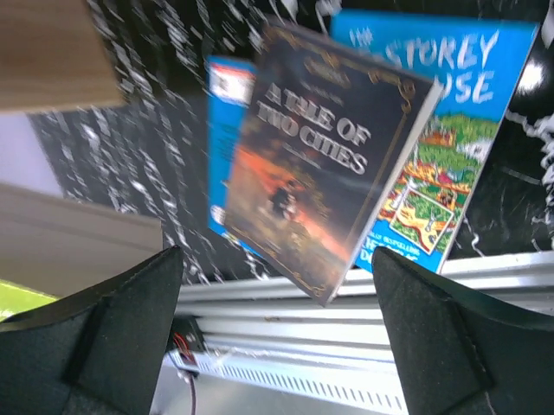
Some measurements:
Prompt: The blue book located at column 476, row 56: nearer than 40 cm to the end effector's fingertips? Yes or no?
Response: yes

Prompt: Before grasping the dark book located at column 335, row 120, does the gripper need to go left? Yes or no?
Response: no

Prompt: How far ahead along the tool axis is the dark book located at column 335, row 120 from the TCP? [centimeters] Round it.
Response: About 13 cm, forward only.

